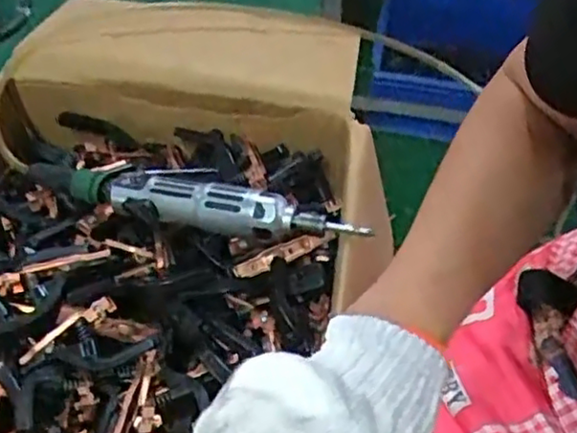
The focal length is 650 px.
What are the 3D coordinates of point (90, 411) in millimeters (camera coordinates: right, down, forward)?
(-145, 143, 474)

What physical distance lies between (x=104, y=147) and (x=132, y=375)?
0.775 feet

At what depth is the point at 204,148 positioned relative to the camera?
24.95 inches

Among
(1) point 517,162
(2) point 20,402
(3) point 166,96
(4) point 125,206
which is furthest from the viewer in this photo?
(3) point 166,96

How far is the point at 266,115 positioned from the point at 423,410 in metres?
0.404

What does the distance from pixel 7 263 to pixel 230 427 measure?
0.354 m

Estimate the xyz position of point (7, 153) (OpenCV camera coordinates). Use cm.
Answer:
(-26.5, -5.9, 60.6)

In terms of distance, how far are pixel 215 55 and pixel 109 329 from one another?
11.81 inches

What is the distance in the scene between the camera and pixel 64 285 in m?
0.517

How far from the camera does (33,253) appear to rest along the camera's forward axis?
540 mm

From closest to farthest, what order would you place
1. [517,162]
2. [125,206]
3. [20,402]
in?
[517,162] < [20,402] < [125,206]

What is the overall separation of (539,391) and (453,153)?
0.173 m

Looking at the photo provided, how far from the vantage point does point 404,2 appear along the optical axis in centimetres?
159.9

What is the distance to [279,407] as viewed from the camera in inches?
10.31

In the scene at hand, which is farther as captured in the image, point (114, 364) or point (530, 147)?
point (114, 364)

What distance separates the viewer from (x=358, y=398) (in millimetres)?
260

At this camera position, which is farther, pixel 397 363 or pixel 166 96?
pixel 166 96

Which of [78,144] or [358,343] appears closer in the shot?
[358,343]

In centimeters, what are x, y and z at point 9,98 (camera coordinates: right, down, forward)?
(-26.5, -11.2, 61.1)

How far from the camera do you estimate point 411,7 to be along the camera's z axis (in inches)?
63.81

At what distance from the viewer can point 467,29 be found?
68.64 inches

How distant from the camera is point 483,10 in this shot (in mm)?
1768

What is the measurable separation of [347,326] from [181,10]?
48.4 centimetres
